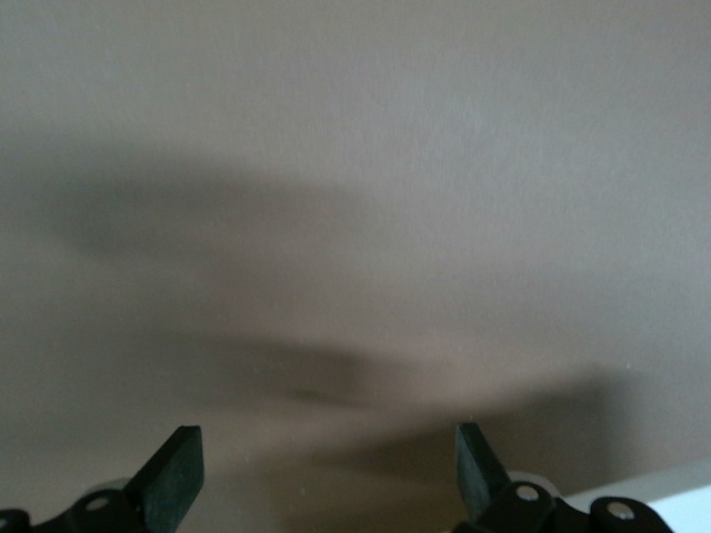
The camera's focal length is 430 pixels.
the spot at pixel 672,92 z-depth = 18 cm
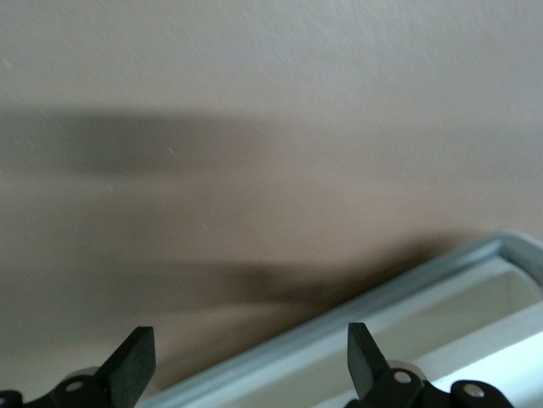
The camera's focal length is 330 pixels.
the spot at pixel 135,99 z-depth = 16 cm
